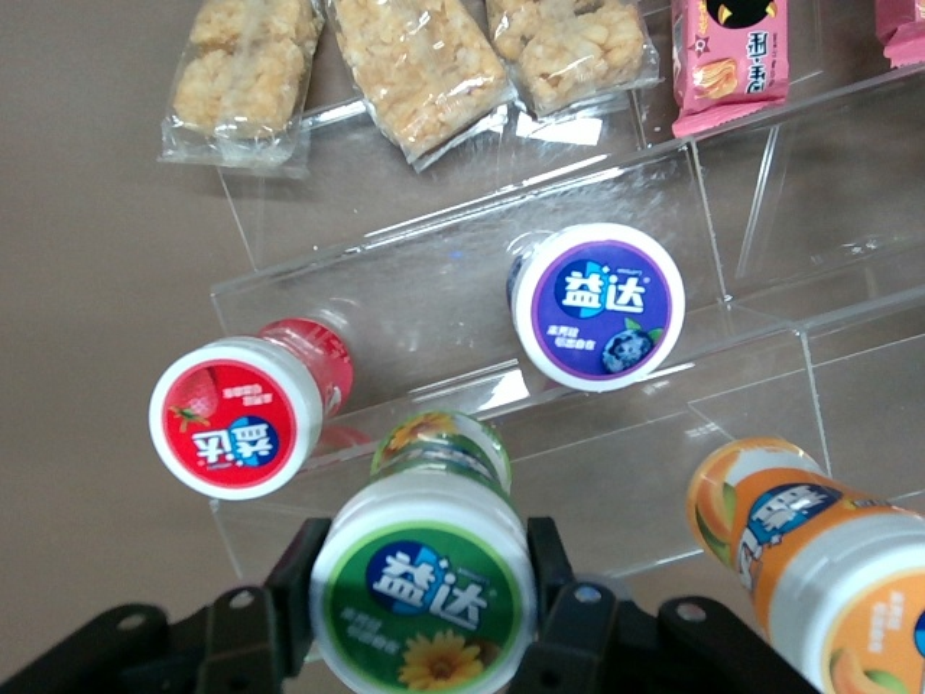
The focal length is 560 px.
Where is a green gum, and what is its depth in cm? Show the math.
Position in the image: (424, 586)
Endpoints: (318, 553), (529, 553)
Size in the image = 529 - 318 = 211 px
True size ~ 4.8 cm
Distance from the camera = focal length * true size / size in the image = 560 * 4.8 / 211 = 12.7 cm
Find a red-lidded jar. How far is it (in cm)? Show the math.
Position in the image: (233, 417)
Endpoints: (222, 339), (291, 478)
Size in the image = sqrt((291 - 222)**2 + (478 - 339)**2) = 155 px
True size ~ 5.2 cm
Distance from the camera = focal length * true size / size in the image = 560 * 5.2 / 155 = 18.8 cm
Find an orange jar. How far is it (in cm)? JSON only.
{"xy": [808, 558], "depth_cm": 13.7}
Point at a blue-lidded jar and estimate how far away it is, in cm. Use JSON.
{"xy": [596, 307], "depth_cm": 17.7}
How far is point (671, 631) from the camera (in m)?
0.10
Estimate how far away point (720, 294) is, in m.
0.34
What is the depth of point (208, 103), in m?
0.28
